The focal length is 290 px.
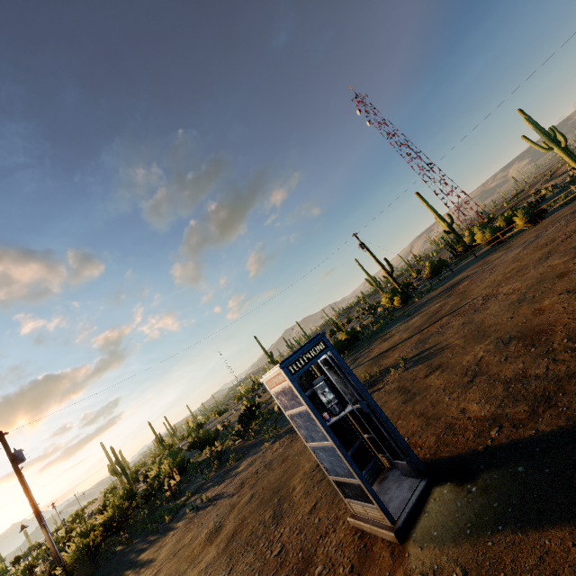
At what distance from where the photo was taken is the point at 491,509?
10.8ft

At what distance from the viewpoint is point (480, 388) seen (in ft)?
18.5

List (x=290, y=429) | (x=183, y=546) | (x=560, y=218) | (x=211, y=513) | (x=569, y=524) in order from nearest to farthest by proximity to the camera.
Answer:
(x=569, y=524), (x=183, y=546), (x=211, y=513), (x=290, y=429), (x=560, y=218)

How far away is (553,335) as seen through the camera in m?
5.64

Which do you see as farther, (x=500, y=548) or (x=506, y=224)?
(x=506, y=224)

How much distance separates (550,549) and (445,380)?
4.68 metres

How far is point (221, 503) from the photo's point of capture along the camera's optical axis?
10.0 metres

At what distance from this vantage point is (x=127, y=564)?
10.8 m

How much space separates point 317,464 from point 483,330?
6024 millimetres

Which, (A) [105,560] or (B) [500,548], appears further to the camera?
(A) [105,560]

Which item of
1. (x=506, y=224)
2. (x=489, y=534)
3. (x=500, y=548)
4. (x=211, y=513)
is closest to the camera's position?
(x=500, y=548)

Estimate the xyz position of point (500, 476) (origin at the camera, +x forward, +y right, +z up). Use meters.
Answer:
(3.58, 2.65, -2.34)

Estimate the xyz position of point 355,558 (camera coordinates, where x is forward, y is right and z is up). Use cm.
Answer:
(398, 93, -374)

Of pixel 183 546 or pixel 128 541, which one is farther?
pixel 128 541

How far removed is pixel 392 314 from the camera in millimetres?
26406

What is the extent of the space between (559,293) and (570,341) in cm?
270

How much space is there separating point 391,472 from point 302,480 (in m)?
3.38

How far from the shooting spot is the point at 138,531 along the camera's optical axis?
1485 centimetres

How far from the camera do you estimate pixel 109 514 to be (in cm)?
1712

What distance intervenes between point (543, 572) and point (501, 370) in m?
3.98

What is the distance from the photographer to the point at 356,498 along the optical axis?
4.27 m

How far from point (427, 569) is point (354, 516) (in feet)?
5.04

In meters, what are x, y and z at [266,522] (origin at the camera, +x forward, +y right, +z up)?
(6.62, -0.49, -5.39)
